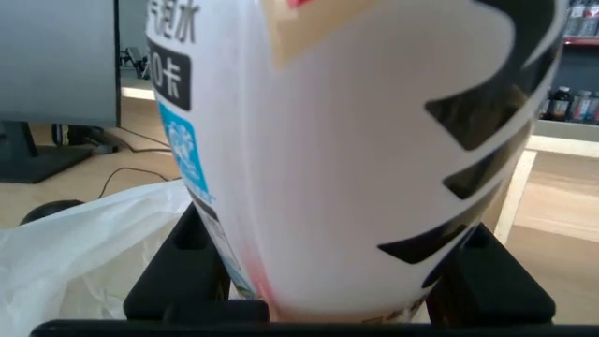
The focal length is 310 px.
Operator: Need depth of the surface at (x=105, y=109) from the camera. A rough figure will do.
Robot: 23 inches
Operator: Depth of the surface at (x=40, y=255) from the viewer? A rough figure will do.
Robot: 11 inches
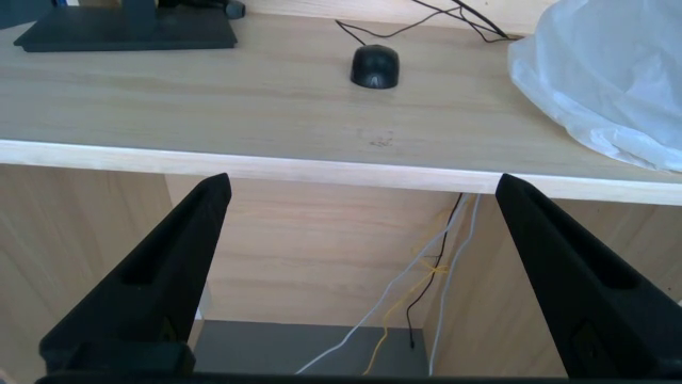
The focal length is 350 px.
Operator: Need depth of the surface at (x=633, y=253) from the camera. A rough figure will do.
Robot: 17 inches
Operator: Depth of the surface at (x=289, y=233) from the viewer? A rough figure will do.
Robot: 37 inches
